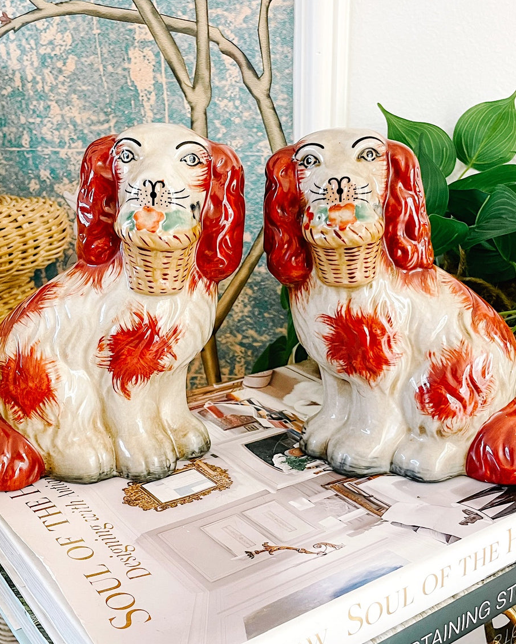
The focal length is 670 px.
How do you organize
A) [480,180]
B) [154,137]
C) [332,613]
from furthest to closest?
[480,180], [154,137], [332,613]

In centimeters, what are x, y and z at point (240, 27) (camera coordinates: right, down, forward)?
(-2, -37, 84)

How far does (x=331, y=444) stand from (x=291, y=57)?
520mm

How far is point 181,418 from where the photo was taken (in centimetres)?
62

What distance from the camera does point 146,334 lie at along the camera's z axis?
0.54 m

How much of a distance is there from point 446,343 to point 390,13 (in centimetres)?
49

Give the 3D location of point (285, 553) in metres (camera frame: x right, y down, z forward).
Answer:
(0.02, 0.17, 0.49)

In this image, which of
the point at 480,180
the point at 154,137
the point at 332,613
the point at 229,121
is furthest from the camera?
the point at 229,121

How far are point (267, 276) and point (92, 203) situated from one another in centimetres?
42

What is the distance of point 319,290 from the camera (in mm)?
564

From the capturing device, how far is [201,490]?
58 cm

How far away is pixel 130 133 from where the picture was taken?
1.67 ft

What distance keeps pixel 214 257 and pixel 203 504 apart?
208 mm

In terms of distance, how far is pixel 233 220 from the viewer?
22.0 inches

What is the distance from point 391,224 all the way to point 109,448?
304 millimetres

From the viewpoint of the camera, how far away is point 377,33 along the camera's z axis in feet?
2.79

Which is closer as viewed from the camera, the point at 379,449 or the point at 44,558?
the point at 44,558

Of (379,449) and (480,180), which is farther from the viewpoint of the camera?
(480,180)

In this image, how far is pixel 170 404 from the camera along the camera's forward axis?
0.60 m

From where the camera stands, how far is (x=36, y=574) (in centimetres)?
46

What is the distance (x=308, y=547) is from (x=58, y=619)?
0.59 ft

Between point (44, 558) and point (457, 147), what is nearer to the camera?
point (44, 558)

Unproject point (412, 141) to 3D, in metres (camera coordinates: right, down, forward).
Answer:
(0.18, -0.21, 0.77)
